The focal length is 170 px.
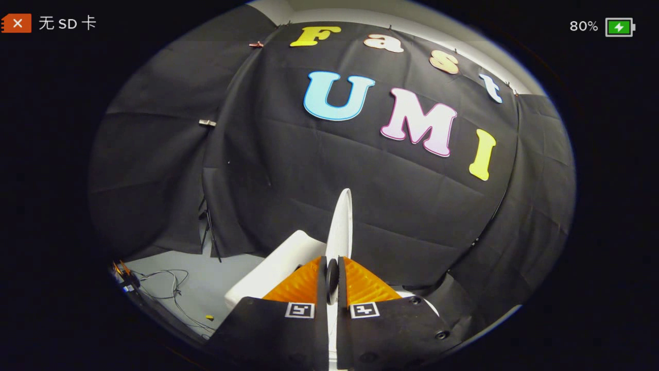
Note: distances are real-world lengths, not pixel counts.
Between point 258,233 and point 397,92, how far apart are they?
51.23 inches

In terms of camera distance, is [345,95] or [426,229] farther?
[426,229]

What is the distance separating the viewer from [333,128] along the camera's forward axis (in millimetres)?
762

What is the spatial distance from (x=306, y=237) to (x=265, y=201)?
0.507 metres

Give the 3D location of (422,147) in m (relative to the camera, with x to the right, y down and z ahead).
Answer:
(0.436, -0.231, 0.715)

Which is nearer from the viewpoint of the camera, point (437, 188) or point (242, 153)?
point (437, 188)

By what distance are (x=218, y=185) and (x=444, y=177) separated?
1.320 metres

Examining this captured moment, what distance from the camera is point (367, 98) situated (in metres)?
0.700

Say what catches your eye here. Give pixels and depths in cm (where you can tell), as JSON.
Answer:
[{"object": "white lid", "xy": [341, 226]}, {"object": "grey floor", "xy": [206, 288]}, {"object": "black cloth wall", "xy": [288, 170], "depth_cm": 85.4}, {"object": "stand leg", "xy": [211, 232]}]

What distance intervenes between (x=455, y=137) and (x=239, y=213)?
1444 millimetres

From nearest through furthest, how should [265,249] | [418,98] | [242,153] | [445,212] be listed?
[418,98], [445,212], [242,153], [265,249]

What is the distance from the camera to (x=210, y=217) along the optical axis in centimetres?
90.9

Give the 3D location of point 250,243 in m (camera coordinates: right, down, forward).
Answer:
(-0.640, 0.485, 1.093)

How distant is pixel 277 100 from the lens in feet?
2.460

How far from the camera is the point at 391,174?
0.774 metres

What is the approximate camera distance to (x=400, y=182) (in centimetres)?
77.4

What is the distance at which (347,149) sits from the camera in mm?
781

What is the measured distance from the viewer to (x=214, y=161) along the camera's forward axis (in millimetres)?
796
